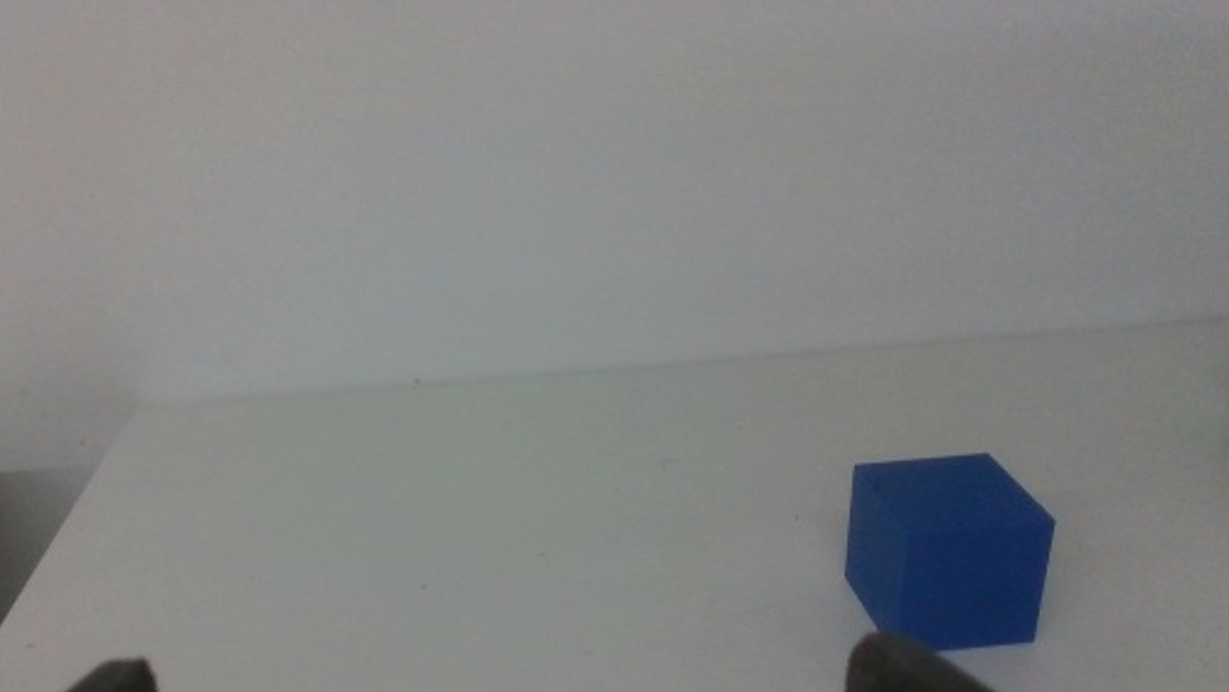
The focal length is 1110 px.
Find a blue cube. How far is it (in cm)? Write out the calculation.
Position in the image: (951, 528)
Edge pixels: (848, 551), (1047, 551)
Apparent size = 1047 - 848 = 199 px
Real size ~ 7.0 cm
Depth = focal length * real size / apparent size = 1110 * 7.0 / 199 = 39.0 cm
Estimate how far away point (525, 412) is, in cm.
61.6
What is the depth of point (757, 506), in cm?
50.3
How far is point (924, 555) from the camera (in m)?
0.38
